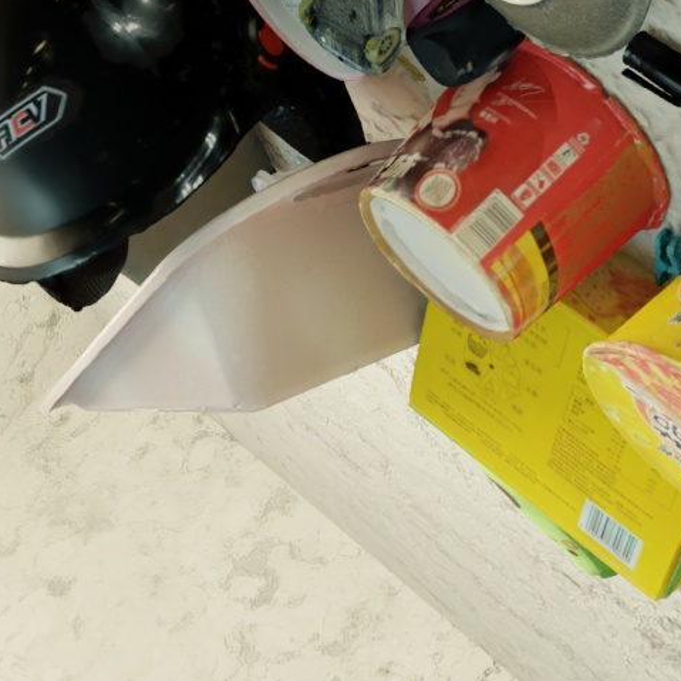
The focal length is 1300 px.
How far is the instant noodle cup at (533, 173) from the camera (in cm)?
67.7
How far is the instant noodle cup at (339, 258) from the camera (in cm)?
101.6
